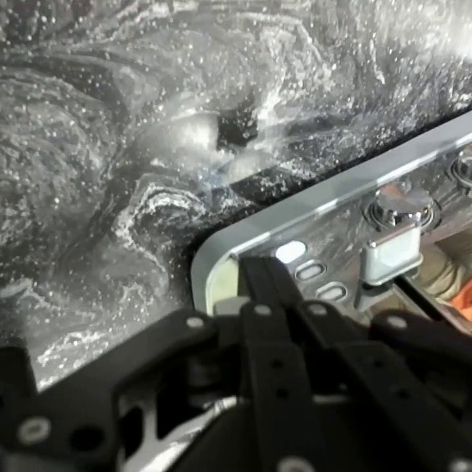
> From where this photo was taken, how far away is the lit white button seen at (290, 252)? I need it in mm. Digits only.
252
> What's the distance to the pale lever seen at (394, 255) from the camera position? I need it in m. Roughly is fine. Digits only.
0.22
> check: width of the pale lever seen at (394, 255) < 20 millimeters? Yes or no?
no
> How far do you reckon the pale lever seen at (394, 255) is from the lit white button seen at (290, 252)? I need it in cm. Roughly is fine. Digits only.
5
